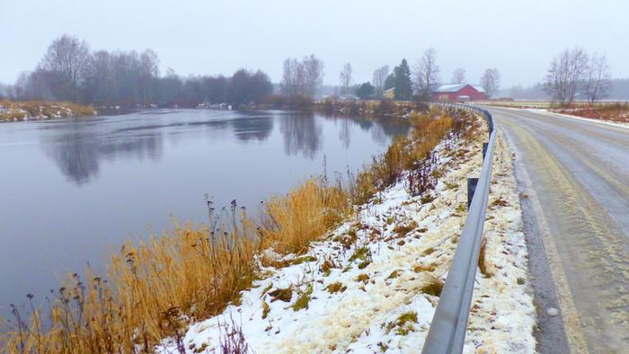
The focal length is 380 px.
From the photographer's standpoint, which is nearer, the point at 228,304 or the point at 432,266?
the point at 432,266

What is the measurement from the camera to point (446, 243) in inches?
184

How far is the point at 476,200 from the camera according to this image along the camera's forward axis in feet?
11.2

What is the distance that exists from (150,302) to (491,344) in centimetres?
424

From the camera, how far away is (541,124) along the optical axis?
66.1 feet

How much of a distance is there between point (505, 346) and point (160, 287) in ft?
15.1

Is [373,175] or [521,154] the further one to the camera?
[373,175]

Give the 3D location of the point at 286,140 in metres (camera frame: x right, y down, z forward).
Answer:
(-2.05, -2.63, 27.80)

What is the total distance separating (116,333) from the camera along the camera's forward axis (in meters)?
4.68

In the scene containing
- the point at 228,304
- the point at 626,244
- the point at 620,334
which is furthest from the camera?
the point at 228,304

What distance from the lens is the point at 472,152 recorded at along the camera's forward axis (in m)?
11.6

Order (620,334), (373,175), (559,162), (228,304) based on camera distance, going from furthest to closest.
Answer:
(373,175)
(559,162)
(228,304)
(620,334)

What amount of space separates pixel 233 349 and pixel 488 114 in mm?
15296

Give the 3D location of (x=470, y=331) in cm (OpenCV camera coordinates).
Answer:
(112, 111, 276)

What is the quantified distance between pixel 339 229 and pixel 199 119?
148 feet

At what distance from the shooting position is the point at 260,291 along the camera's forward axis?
5.24m

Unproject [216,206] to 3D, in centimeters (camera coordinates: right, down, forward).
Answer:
(-297, 88, 1160)

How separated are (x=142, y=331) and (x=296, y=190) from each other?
7495mm

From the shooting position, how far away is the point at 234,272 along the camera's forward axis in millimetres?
5516

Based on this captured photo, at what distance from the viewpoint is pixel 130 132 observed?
3180 cm

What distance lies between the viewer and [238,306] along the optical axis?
16.2 feet

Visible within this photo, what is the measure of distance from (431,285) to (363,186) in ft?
24.8

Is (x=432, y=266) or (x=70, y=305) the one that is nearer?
(x=432, y=266)
